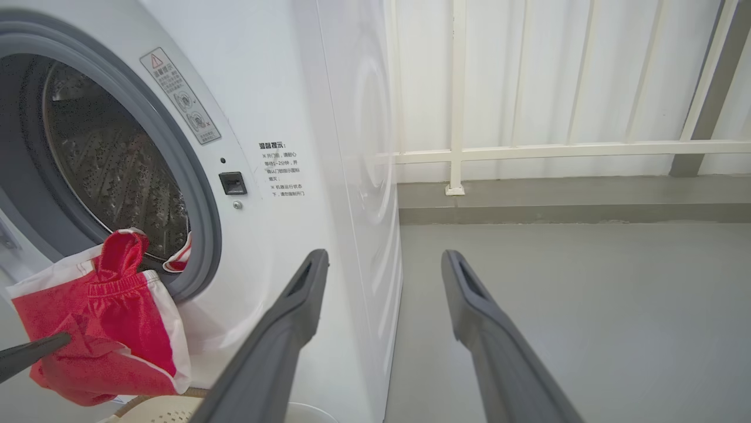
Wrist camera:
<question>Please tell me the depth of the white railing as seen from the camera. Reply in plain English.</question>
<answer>Around 1027 mm.</answer>
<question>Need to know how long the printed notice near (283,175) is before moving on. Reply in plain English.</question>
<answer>I make the printed notice near (283,175) about 46 mm.</answer>
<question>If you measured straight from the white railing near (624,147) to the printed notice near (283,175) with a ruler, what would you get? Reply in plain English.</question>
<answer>They're about 1299 mm apart.</answer>
